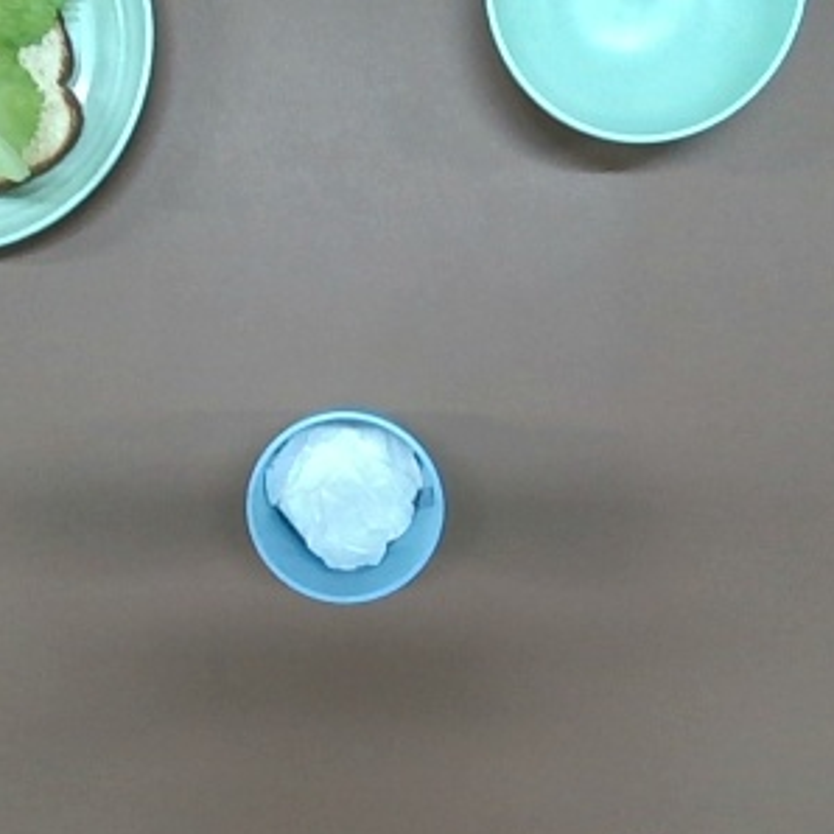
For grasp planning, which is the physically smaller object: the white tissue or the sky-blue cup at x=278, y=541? the white tissue
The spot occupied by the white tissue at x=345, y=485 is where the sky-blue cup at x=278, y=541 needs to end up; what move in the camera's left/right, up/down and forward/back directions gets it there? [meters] right by 0.031 m / up by 0.026 m / back by 0.005 m
